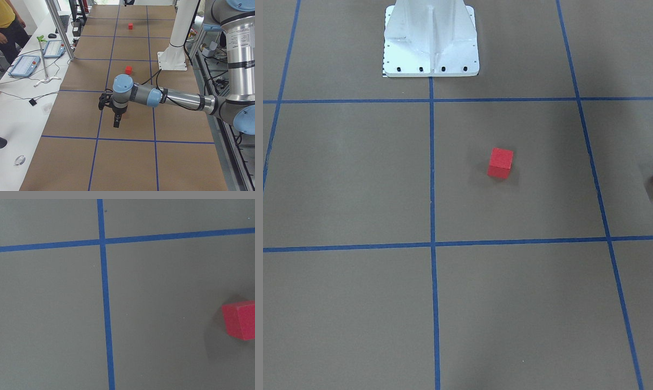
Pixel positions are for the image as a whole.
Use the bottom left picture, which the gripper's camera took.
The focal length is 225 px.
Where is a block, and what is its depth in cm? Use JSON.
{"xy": [241, 320], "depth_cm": 33.9}
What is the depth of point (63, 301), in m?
0.403
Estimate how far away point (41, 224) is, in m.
0.418
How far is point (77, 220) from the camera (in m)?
0.415
